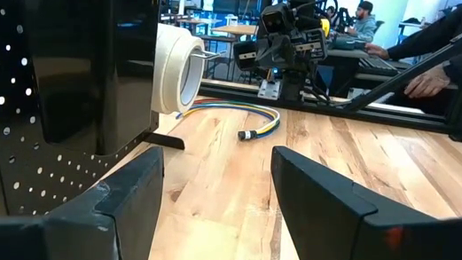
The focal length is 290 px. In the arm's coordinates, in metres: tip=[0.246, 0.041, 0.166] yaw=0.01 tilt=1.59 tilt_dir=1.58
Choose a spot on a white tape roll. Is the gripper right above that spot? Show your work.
White tape roll: at (179, 67)
Going straight down, the gripper lands: below the picture
Error right in the picture ≈ -0.032 m
Error up in the picture ≈ 0.242 m
Picture right, in the arm's axes = (cos(yaw), sin(yaw)) = (cos(0.01), sin(0.01)) = (1.000, 0.010)
Picture up, in the arm's axes = (-sin(yaw), cos(yaw)) = (-0.010, 1.000)
Move = error right · picture right + error up · picture up = -0.032 · (1.000, 0.010) + 0.242 · (-0.010, 1.000) = (-0.034, 0.242) m
New position = tip + move = (0.246, 0.041) + (-0.034, 0.242) = (0.212, 0.283) m
Length of the move = √((-0.034)² + 0.242²) = 0.244 m
Lined up (within 0.02 m)? 0.244 ≥ 0.02, so no
